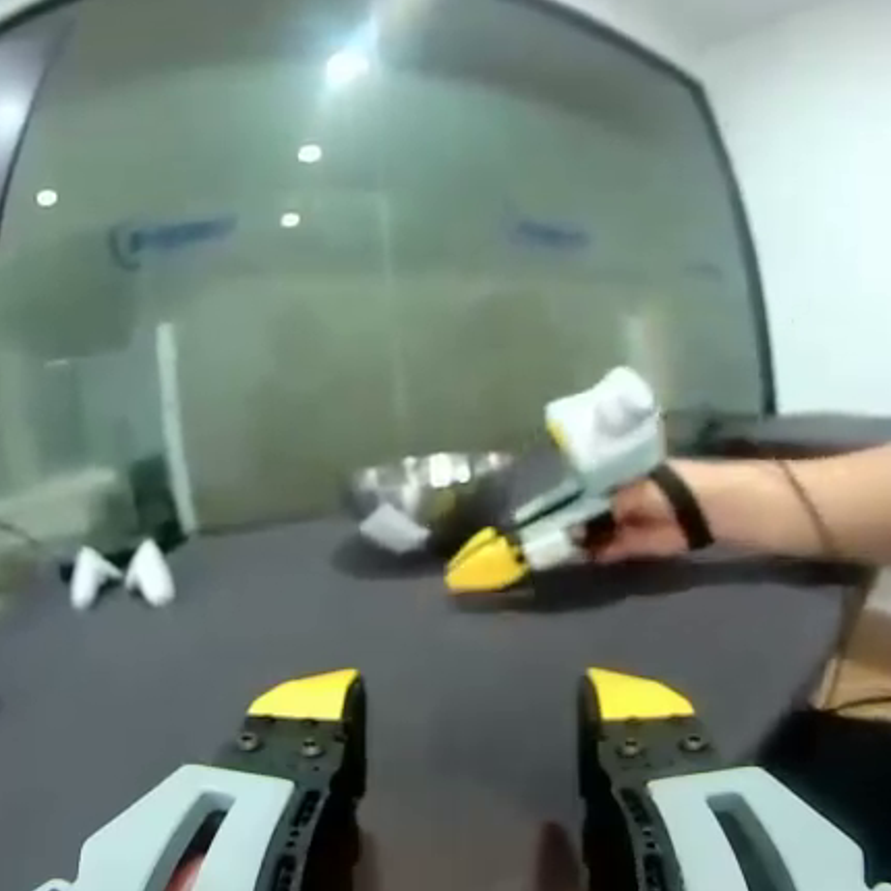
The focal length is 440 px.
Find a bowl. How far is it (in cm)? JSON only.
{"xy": [411, 502], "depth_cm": 40.6}
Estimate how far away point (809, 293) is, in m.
1.303
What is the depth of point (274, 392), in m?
0.703
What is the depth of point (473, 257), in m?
0.844
